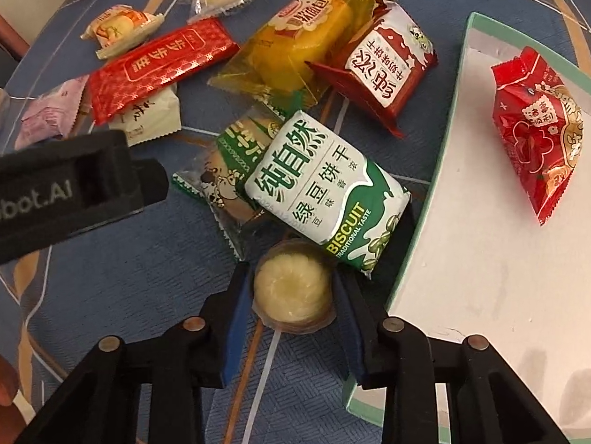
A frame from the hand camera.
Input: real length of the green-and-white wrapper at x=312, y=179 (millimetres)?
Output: 59mm
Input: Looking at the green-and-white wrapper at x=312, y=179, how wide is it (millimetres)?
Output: 40mm
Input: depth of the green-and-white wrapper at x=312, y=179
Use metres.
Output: 0.110m
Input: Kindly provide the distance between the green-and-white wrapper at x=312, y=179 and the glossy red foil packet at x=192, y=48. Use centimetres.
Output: 14.1cm
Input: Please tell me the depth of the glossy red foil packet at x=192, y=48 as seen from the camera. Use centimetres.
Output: 17.7cm
